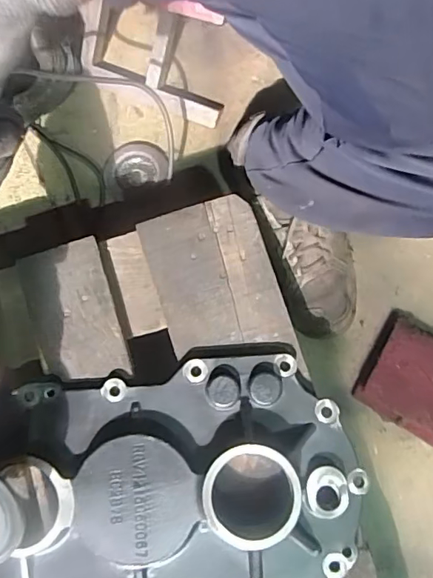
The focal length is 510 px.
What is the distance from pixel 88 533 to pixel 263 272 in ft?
0.981

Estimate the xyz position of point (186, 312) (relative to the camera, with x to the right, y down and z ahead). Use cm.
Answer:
(-3.1, 2.3, 52.8)

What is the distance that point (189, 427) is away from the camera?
492 millimetres

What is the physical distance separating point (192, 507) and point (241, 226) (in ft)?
0.915

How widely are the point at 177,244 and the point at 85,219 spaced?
0.651ft

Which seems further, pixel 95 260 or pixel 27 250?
pixel 27 250

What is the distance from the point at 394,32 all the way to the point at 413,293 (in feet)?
1.609

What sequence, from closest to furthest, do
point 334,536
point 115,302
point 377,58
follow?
point 377,58 → point 334,536 → point 115,302

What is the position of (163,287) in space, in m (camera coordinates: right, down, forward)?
(-0.055, -0.002, 0.532)

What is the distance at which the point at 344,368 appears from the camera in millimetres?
659

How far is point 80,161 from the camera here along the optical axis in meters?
0.694

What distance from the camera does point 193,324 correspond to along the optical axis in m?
0.525

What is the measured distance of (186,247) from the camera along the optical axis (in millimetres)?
541

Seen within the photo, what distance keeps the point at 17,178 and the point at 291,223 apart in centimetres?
38.8

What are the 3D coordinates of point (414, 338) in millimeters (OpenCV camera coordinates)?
(247, 60, 644)

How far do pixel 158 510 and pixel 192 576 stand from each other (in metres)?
0.072

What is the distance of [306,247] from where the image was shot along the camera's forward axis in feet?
2.007

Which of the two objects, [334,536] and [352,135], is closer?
[352,135]

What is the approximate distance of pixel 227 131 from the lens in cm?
71.1

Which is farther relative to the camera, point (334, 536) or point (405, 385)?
point (405, 385)

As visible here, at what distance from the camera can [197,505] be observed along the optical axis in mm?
457

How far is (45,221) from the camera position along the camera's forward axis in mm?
689

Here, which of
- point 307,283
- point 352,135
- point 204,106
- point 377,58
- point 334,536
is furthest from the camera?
point 204,106
